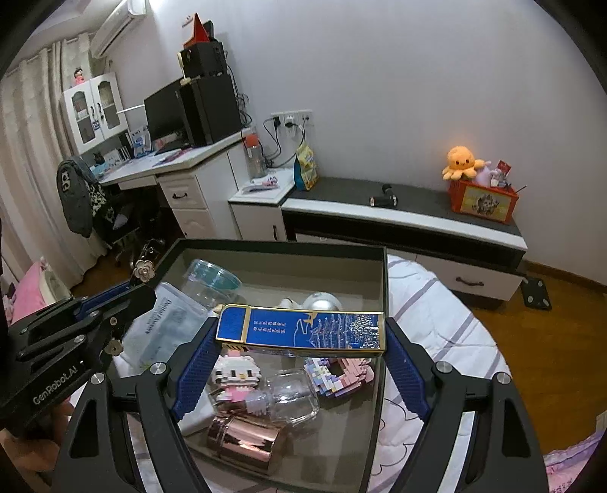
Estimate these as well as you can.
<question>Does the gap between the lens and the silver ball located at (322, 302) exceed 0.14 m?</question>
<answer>Yes.</answer>
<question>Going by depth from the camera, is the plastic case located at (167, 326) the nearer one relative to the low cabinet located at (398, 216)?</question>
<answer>Yes.</answer>
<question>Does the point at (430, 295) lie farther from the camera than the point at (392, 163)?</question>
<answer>No.</answer>
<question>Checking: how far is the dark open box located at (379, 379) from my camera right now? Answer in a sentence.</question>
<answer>It's about 0.148 m away.</answer>
